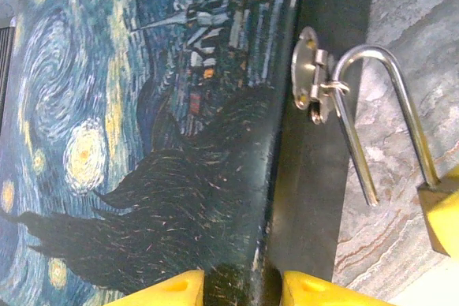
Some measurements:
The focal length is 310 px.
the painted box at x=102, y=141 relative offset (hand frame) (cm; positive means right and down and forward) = -5.7, -2.9, 4.9
